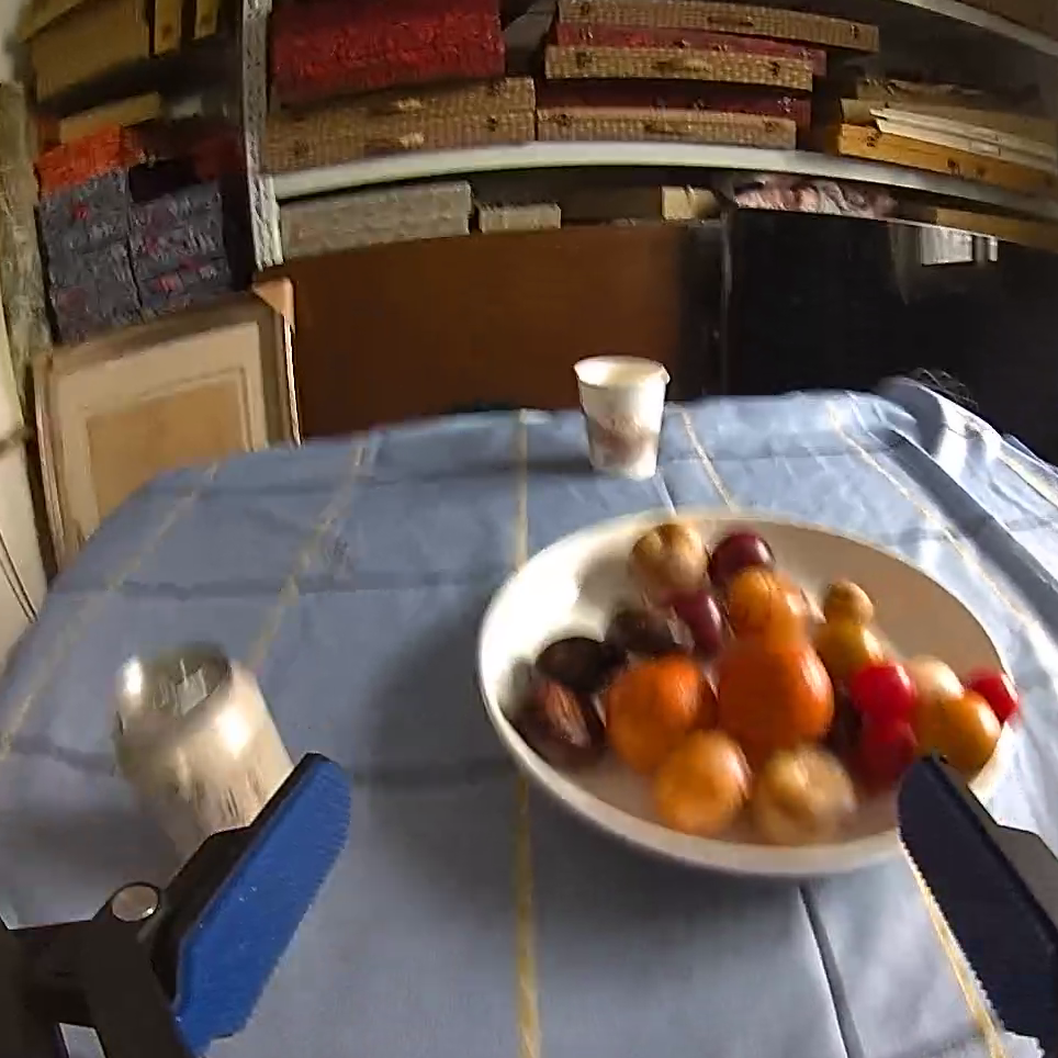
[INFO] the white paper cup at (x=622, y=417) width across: 2.5 inches
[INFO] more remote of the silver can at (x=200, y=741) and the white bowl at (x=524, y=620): the white bowl
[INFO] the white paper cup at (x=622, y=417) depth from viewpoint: 20.4 inches
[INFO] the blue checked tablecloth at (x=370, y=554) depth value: 17.7 inches
